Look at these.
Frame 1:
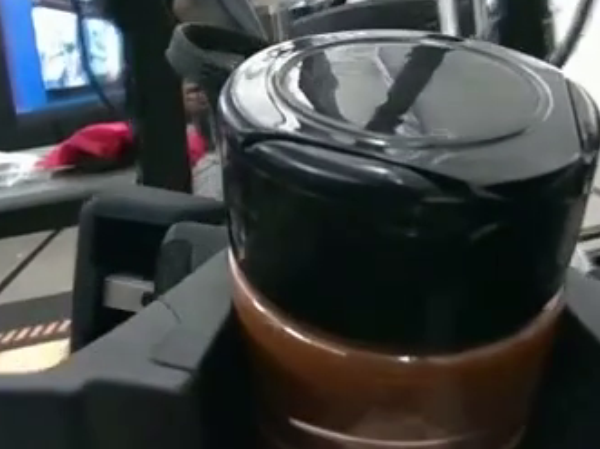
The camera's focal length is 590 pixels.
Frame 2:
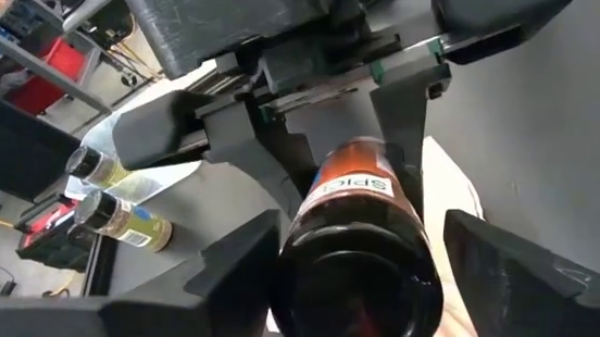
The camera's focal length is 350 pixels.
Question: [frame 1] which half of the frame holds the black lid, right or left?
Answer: right

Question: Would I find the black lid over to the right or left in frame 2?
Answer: left

